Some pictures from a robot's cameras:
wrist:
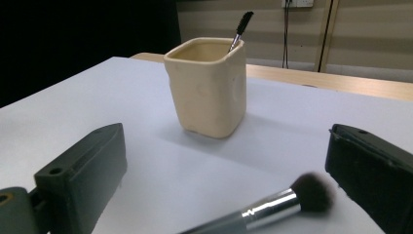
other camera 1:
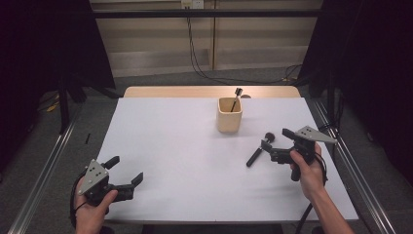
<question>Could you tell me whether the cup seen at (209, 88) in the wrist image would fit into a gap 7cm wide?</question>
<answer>no</answer>
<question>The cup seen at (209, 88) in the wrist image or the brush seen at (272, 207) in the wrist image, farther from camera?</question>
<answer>the cup</answer>
